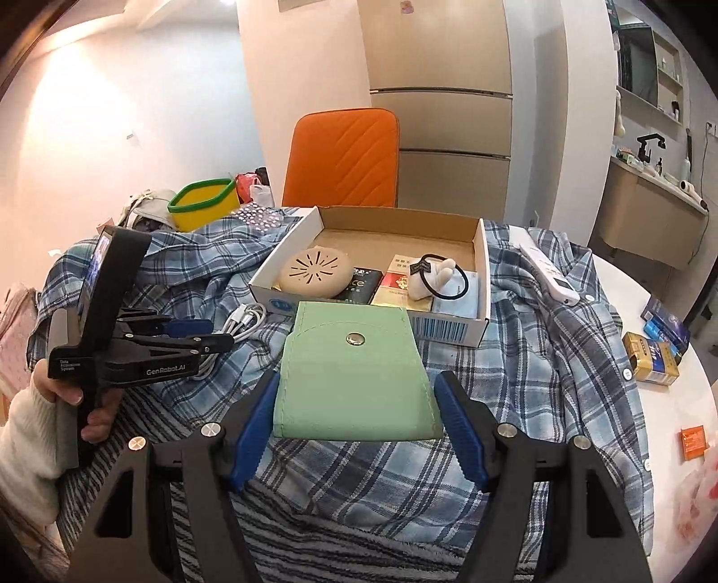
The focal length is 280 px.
Which of the surface at column 307, row 485 and the white remote is the camera farther from? Reply in plain English. Not visible? Then just say 'null'. -> The white remote is more distant.
Give the pixel coordinates of a cardboard box. Not visible? Then just say 'null'. -> column 483, row 287
How far are the green felt pouch @ column 355, row 381 and the surface at column 138, row 319 from each other? Reply in plain English. Not visible? Then just say 'null'. -> Roughly 21.2 centimetres in a straight line.
